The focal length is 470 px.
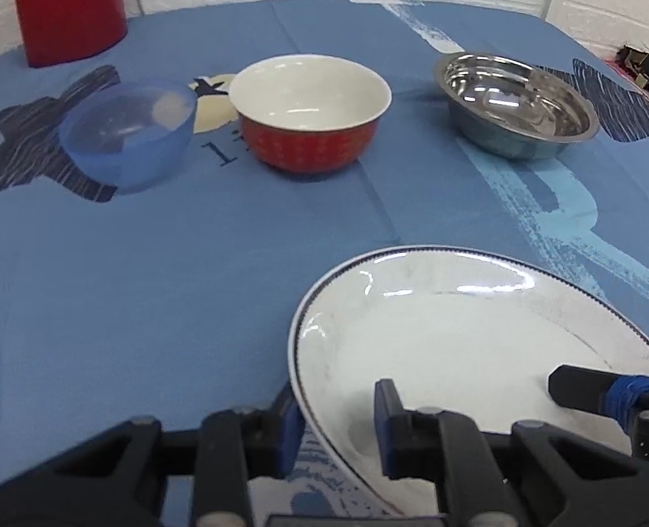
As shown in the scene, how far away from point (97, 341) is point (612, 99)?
60.0 centimetres

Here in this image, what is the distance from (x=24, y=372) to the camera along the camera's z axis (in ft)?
0.697

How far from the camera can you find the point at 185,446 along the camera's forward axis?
9.2 centimetres

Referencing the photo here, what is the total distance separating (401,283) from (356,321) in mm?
33

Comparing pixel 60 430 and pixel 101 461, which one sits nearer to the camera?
pixel 101 461

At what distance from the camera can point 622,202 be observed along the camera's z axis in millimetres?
339

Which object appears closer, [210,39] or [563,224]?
[563,224]

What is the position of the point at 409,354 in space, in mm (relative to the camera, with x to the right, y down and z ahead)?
(35, 38, 188)

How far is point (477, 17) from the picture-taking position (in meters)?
0.613

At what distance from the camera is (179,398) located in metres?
0.214

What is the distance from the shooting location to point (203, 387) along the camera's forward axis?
8.63 inches

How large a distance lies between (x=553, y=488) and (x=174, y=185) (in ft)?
0.988

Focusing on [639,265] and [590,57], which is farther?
[590,57]

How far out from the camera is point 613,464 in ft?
0.224

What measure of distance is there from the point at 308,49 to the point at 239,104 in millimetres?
226

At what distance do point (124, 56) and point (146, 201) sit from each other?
268 millimetres

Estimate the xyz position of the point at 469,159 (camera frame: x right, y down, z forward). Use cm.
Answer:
(11.5, -8.4, 35.3)

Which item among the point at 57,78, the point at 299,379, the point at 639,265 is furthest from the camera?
the point at 57,78

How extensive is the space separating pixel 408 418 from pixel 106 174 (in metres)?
0.257

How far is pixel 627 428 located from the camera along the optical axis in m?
0.136

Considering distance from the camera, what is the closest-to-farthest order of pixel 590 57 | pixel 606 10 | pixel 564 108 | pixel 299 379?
pixel 299 379, pixel 564 108, pixel 590 57, pixel 606 10

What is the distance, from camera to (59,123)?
36.7 cm

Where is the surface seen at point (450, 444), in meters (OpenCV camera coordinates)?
(0.025, 0.036, 0.085)
